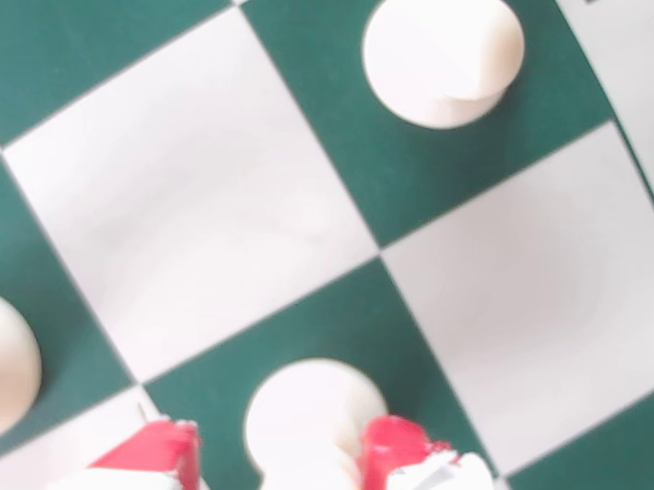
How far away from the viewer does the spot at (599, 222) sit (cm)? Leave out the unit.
11.9
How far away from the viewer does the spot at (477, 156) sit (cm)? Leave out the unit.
11.7
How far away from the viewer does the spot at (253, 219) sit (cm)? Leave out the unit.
11.8
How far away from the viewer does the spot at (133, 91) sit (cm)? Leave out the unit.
11.5
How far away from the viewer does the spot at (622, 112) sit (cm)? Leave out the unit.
11.6
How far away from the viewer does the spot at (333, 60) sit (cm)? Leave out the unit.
11.5
